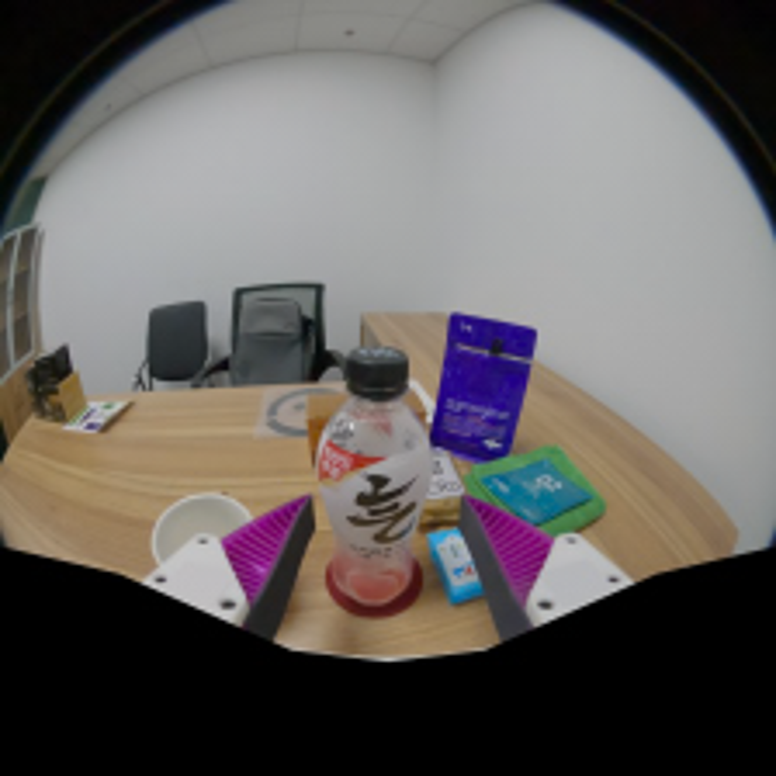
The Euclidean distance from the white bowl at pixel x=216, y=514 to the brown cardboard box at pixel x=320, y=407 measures eight inches.
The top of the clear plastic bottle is eight inches above the table.
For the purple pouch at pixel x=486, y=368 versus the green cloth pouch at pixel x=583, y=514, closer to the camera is the green cloth pouch.
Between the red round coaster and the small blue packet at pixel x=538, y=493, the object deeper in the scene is the small blue packet.
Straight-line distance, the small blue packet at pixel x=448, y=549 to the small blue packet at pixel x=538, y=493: five inches.
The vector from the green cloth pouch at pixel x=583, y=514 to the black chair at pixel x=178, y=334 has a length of sixty-four inches.
